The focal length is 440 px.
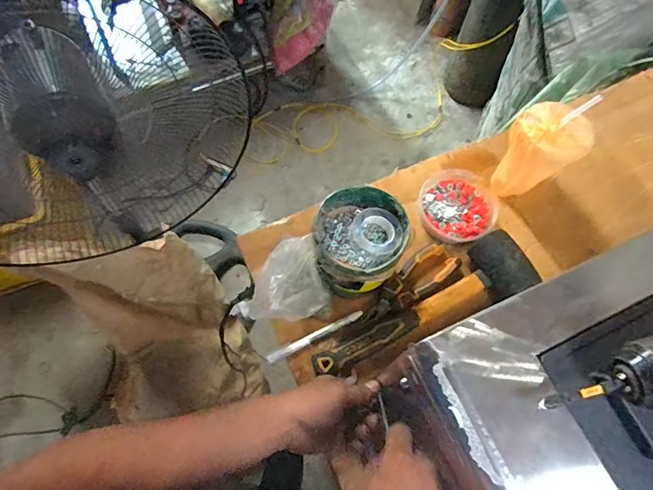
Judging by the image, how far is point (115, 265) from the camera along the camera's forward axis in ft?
2.824

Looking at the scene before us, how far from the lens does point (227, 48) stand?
5.024ft

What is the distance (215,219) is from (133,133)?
38.6 centimetres

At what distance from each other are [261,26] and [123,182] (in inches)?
28.52

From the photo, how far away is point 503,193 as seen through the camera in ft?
2.203

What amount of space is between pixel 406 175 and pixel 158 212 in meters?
1.146

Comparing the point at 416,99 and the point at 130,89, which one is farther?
the point at 416,99

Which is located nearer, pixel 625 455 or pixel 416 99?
pixel 625 455

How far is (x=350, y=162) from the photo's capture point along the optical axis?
1630 millimetres

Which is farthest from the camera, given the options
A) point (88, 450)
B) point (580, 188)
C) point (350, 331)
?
point (580, 188)

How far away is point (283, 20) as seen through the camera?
1.478m

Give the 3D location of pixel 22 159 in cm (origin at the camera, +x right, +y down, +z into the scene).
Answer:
(-74.3, -20.9, 107.4)

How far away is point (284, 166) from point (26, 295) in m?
0.933

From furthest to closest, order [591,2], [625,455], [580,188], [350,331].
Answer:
[591,2] > [580,188] > [350,331] > [625,455]

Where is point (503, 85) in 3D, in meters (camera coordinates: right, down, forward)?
(0.523, -0.473, 1.286)

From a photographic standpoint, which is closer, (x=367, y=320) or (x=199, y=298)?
(x=367, y=320)

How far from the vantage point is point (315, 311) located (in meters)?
0.574

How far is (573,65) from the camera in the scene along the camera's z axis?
1057 mm

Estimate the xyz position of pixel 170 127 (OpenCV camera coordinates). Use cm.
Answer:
(-54.5, -40.9, 152.9)

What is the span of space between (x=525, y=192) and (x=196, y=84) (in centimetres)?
123.2

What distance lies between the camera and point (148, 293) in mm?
936

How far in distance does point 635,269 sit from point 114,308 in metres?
0.933

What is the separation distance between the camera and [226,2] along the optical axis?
5.081 feet
